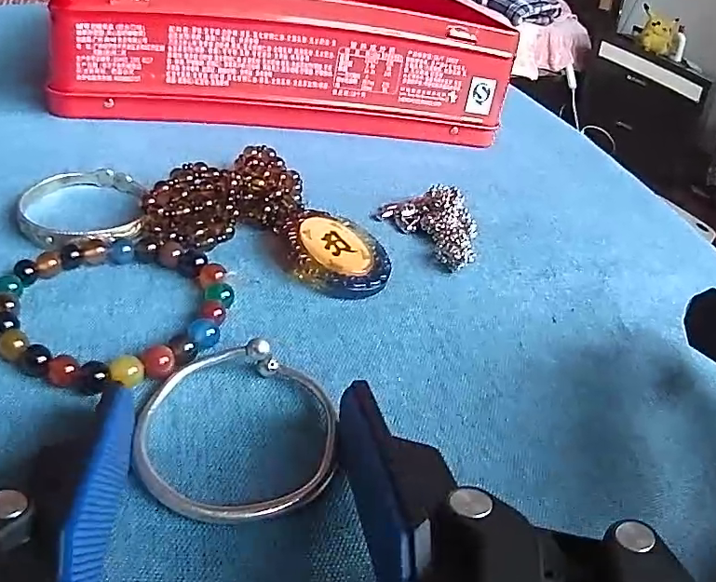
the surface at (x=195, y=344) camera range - 0.140 meters.
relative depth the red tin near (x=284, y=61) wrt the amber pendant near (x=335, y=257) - 0.076 meters.
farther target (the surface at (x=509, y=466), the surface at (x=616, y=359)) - The surface at (x=616, y=359).
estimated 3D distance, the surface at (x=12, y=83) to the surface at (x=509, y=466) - 0.310 meters.
